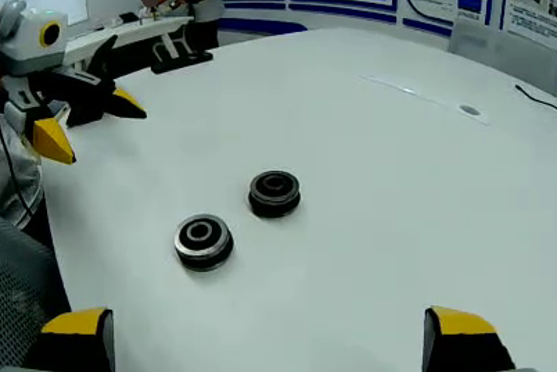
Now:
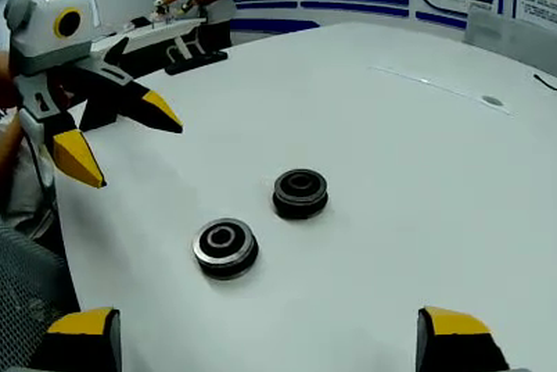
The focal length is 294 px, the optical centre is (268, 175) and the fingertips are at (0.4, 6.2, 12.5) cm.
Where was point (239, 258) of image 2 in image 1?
[215, 251]
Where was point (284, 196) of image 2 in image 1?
[259, 195]
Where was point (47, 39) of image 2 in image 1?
[32, 46]
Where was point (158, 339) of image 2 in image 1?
[137, 327]
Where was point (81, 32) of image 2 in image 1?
[59, 42]
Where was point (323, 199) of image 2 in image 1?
[295, 199]
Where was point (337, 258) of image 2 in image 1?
[308, 255]
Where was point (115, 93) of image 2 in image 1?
[91, 94]
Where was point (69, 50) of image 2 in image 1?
[49, 58]
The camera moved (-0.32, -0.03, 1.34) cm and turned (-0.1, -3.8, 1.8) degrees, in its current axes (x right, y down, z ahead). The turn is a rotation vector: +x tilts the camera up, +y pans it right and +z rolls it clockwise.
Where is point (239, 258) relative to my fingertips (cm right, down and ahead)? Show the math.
Match in image 1: (215, 251)
Lens distortion: small
Corrected for the turn = (215, 251) rotated by (0.1, 3.8, -1.8) degrees = (237, 251)
Shift in y = 251 - 258 = -7 px, too small to triangulate
Estimated depth ≈ 17.9 cm
Right of the camera ≈ -1.8 cm
Down from the camera ≈ 5.2 cm
Offset = (right, down, depth) - fingertips = (-1.8, 5.2, 17.9) - (0.4, 6.2, 12.5) = (-2.2, -1.0, 5.4) cm
Is that point where the fingertips would close? no
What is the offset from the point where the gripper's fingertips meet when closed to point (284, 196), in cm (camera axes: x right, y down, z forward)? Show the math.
Match in image 1: (259, 195)
Lens distortion: small
Corrected for the turn = (259, 195) rotated by (0.1, 3.8, -1.8) degrees = (279, 194)
Shift in x = 279 - 284 = -5 px, too small to triangulate
Estimated depth ≈ 22.2 cm
Right of the camera = (x - centre x) * depth / focal length = (284 - 268) * 22.2 / 294 = 1.2 cm
Down from the camera = (y - centre y) * depth / focal length = (196 - 175) * 22.2 / 294 = 1.6 cm
Offset = (right, down, depth) - fingertips = (1.2, 1.6, 22.2) - (0.4, 6.2, 12.5) = (0.8, -4.6, 9.7) cm
Is that point where the fingertips would close? no
